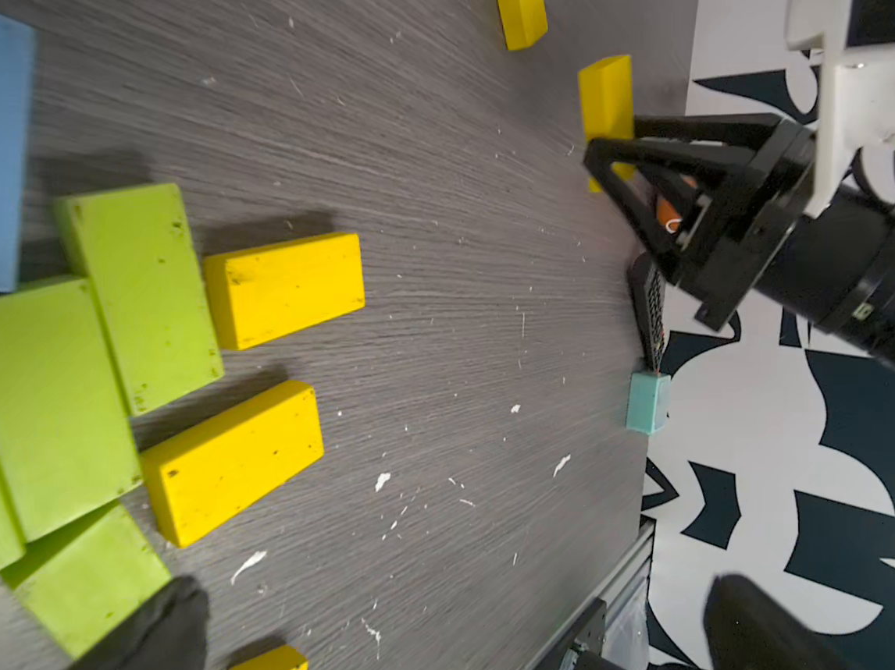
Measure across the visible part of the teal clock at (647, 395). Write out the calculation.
Actual size ~ 6.6 cm
Edges: (643, 434), (651, 372)
Size in pixels = sqrt((651 - 643)**2 + (434 - 372)**2) = 63 px
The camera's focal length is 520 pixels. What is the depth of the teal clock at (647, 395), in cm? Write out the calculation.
Depth = focal length * actual size / size in pixels = 520 * 6.6 / 63 = 54.5 cm
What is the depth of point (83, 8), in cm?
14.5
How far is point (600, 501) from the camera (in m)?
0.56
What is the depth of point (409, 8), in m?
0.25
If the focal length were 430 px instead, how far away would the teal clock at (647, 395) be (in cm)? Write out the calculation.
Depth = focal length * actual size / size in pixels = 430 * 6.6 / 63 = 45.0 cm
